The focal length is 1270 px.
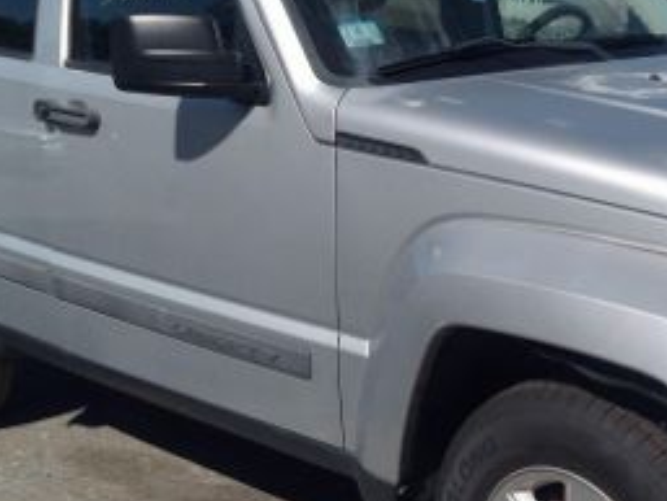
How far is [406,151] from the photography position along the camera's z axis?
9.51 feet

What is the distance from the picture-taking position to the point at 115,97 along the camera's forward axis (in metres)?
3.69

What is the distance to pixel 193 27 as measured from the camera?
3.12 meters

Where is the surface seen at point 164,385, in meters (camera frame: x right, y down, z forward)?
(-0.47, 0.38, 3.72)

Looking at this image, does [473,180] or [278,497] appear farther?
[278,497]

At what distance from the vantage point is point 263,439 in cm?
346

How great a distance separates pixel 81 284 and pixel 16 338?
53 cm

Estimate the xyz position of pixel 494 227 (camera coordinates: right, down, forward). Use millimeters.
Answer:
(342, -50, 2688)

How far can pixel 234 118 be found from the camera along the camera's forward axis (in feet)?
10.9

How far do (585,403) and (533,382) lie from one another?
17 cm

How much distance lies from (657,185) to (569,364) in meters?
0.43

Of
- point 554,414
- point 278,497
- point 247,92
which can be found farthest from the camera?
point 278,497

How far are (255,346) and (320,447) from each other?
0.32m

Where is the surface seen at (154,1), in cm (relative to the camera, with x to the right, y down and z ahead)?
(-49, -69, 366)

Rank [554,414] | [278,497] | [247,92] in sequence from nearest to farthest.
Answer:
1. [554,414]
2. [247,92]
3. [278,497]

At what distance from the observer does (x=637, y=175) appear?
97.8 inches

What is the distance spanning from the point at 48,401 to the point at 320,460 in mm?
2267

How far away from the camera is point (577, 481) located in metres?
2.59

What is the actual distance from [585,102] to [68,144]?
164cm

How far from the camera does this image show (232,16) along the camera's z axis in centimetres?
340

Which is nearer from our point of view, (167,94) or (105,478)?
(167,94)

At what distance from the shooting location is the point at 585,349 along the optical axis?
2.42 metres

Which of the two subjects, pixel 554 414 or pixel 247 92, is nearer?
pixel 554 414
